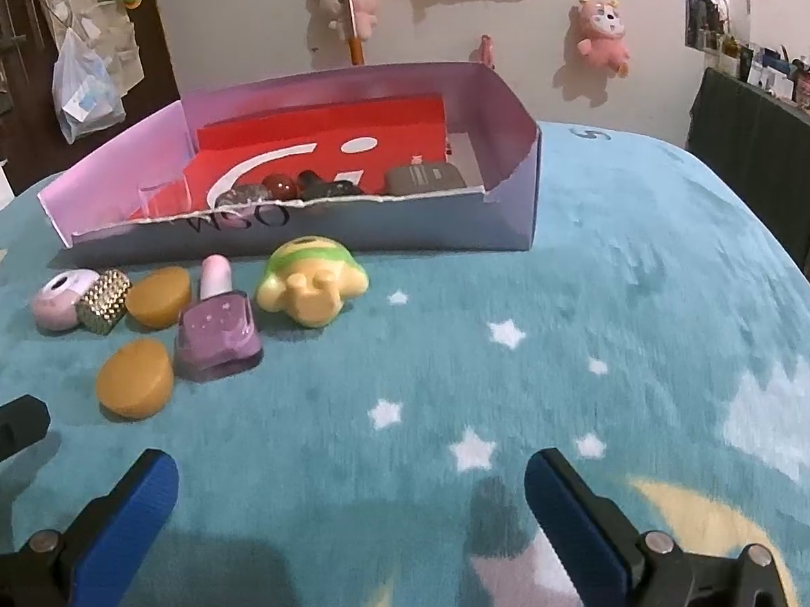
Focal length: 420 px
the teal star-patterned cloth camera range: 10.9 cm
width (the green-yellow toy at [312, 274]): 4.0 cm
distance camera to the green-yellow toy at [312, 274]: 16.8 cm
